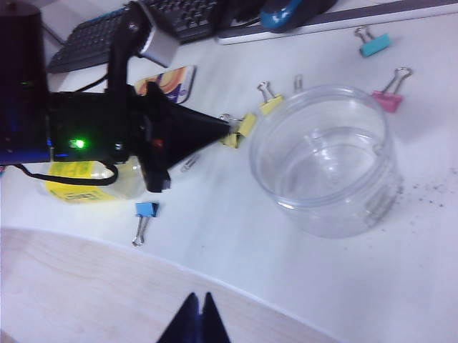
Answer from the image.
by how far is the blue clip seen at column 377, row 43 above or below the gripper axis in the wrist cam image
up 2.2 cm
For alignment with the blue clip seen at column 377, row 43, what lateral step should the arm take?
right 14.1 cm
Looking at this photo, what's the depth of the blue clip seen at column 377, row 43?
31.2 cm
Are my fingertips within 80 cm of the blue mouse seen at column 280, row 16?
yes
